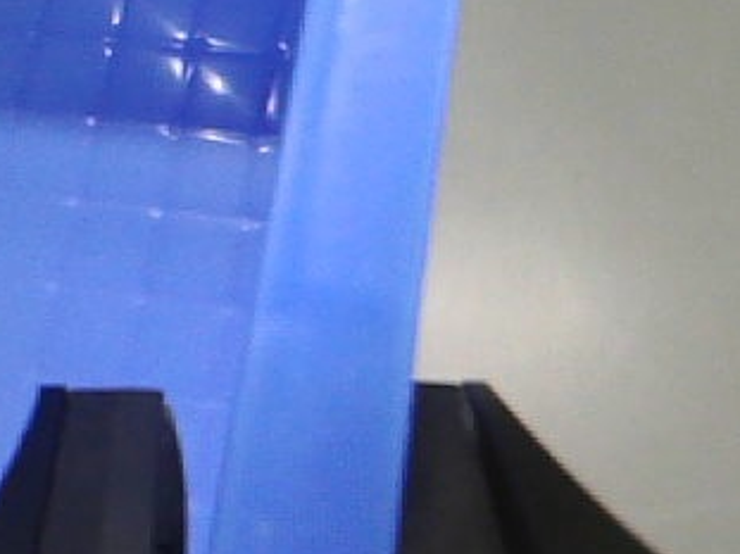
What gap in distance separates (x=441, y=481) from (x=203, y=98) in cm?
20.4

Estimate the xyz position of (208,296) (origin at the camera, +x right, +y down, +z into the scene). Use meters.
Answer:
(-0.038, 0.005, 0.277)

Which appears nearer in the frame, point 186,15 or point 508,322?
point 186,15

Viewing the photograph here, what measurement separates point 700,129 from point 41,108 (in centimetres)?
106.2

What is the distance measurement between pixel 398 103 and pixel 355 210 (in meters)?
0.017

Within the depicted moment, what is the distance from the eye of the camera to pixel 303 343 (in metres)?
0.108

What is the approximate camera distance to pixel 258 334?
0.121 metres

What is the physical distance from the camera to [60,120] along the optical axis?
0.278 m

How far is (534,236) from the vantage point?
1.193 meters

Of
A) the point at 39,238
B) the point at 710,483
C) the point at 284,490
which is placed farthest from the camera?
the point at 710,483

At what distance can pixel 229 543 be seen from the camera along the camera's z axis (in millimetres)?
111

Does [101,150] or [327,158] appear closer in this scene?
[327,158]

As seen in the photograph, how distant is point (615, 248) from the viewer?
1.190 metres

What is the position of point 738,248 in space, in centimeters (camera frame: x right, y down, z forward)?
(36.1, -3.1, 120.2)

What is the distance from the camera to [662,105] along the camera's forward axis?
1.252 meters

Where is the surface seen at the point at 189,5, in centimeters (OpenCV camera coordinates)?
(-4.7, -7.0, 29.5)

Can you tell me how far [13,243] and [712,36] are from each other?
1.147 m

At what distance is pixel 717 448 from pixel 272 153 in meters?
0.932

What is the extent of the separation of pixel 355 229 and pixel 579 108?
116.6cm

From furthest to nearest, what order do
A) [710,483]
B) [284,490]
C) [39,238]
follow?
[710,483] > [39,238] > [284,490]

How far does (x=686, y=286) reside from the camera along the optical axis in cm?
118.5

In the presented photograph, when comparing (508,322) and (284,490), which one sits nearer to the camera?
(284,490)

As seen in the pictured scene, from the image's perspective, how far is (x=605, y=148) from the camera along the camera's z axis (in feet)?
4.024
